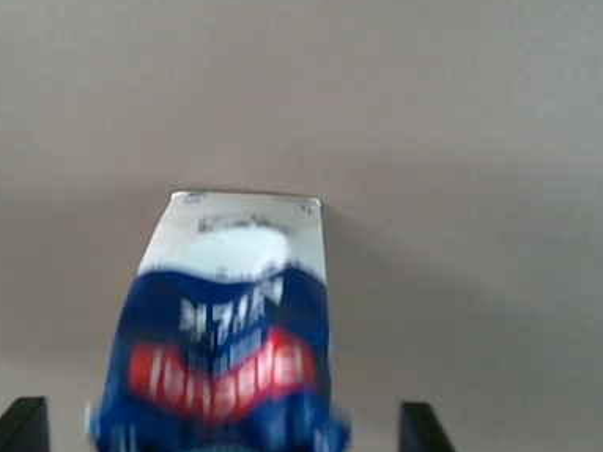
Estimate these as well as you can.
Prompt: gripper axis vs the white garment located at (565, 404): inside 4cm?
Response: This photo doesn't show any white garment.

Prompt: Where in the image can you see the carton?
Response: (233, 336)

